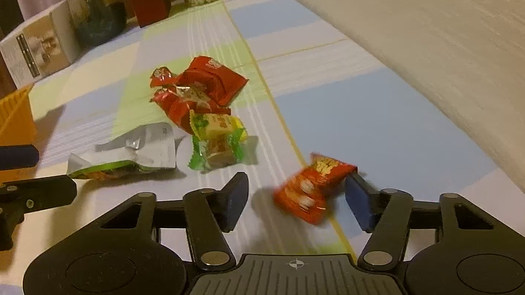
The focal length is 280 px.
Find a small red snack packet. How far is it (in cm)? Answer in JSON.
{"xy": [176, 100], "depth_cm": 23.0}
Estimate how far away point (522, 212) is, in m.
0.126
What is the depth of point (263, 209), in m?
0.166
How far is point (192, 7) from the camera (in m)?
0.543
